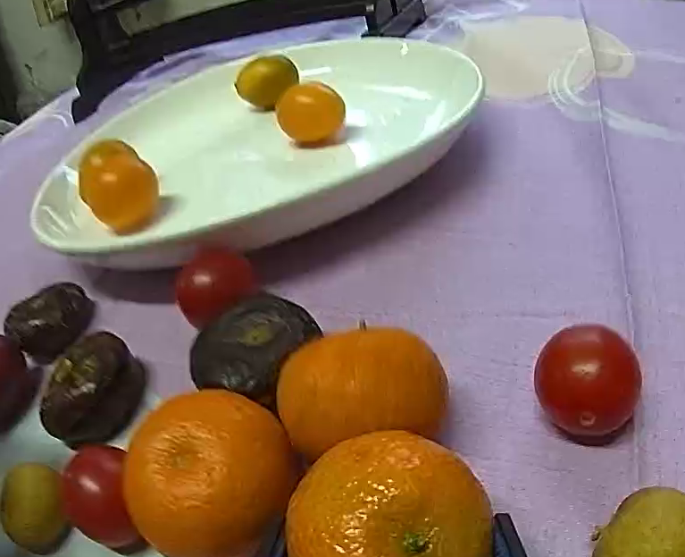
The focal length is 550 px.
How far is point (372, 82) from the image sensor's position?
34.7 centimetres

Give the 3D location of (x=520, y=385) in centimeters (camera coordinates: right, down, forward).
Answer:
(5.3, 3.1, 15.5)

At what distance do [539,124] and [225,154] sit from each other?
0.180 metres

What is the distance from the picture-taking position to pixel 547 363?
136mm

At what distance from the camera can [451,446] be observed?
0.145m

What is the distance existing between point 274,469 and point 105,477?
0.055 metres

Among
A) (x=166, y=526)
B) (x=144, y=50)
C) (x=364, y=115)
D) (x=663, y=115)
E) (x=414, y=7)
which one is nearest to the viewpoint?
(x=166, y=526)

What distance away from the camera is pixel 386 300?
7.74 inches

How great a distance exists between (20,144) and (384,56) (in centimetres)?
41.6

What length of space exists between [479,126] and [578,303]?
0.149 meters

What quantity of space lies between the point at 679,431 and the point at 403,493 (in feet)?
0.284

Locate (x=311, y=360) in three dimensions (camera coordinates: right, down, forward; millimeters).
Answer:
(-8, 20, 134)

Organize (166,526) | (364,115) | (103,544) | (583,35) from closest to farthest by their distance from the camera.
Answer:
(166,526), (103,544), (364,115), (583,35)

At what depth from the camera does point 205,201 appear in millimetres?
279

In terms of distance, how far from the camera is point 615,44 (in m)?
0.344

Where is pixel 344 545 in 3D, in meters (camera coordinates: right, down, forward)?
(0.000, 0.049, 0.093)

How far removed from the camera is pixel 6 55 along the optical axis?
4.531 feet

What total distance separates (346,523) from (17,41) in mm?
1794

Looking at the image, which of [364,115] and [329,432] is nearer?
[329,432]

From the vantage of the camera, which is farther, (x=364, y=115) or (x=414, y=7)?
(x=414, y=7)

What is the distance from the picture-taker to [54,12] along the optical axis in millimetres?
1005

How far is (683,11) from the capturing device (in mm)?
400

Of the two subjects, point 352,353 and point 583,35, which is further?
point 583,35
